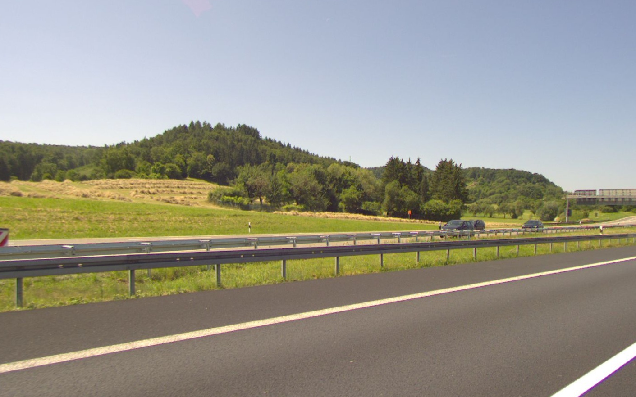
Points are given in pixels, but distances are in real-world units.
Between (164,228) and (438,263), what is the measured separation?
85.9 feet

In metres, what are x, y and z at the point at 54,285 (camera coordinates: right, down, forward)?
(-5.67, 1.79, 9.24)

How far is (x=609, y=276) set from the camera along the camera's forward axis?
1253 centimetres

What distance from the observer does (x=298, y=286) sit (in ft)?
33.0

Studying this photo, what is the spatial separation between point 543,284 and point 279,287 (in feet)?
20.6

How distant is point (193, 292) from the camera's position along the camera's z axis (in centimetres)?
897

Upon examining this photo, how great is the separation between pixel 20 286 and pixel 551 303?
1052cm

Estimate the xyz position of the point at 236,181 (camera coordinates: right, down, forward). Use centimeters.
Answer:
(-1315, -270, 7142)

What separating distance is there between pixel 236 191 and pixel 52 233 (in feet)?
124

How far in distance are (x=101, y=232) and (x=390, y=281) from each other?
2703 centimetres

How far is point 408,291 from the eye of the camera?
946 cm

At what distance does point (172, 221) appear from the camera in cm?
3793

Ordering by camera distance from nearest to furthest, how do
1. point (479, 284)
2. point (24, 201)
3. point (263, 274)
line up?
point (479, 284) → point (263, 274) → point (24, 201)

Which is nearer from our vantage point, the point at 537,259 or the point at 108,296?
the point at 108,296

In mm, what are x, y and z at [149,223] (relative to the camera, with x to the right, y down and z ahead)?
(-13757, 1986, 35707)

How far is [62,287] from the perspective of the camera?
9161 mm

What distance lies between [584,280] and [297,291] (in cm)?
761

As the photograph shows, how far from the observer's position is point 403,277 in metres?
11.7

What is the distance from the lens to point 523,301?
27.7ft

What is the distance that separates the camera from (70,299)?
26.3ft

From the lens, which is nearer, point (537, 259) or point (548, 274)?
point (548, 274)

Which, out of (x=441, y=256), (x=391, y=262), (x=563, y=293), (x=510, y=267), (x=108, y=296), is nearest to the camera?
(x=108, y=296)
